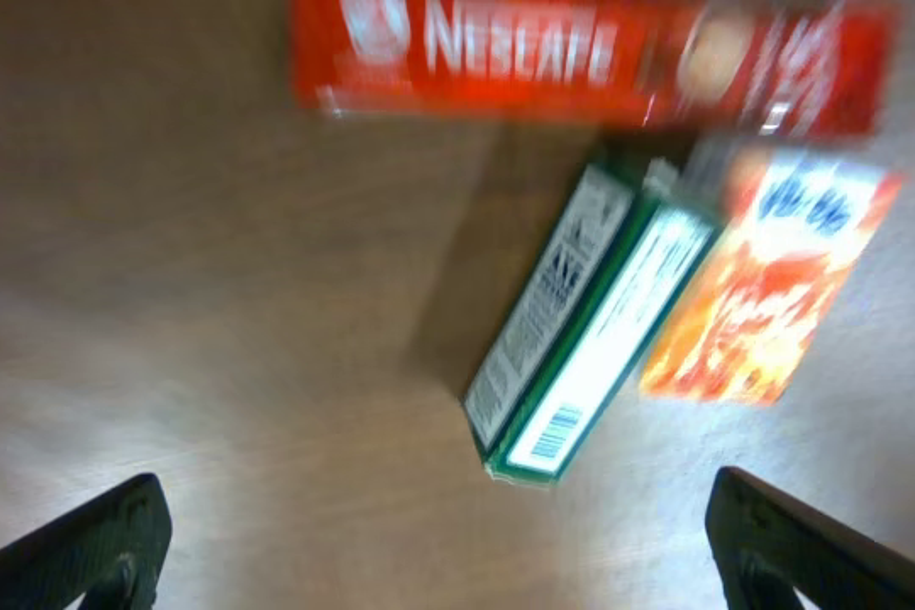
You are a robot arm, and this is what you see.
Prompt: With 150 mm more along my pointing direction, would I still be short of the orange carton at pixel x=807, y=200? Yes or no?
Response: No.

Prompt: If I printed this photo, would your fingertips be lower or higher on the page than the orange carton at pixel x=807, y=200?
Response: Lower.

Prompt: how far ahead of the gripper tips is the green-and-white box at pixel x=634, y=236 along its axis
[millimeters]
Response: 58 mm.

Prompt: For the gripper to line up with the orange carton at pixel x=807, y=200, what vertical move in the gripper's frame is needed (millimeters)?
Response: 35 mm up.

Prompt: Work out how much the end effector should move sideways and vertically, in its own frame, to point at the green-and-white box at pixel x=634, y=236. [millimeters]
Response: 48 mm to the right; 28 mm up.

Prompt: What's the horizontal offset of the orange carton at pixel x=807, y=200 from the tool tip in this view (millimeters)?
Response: 95 mm to the right.

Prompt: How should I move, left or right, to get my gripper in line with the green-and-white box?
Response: Right.

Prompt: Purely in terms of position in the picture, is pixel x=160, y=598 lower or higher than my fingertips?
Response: Lower.

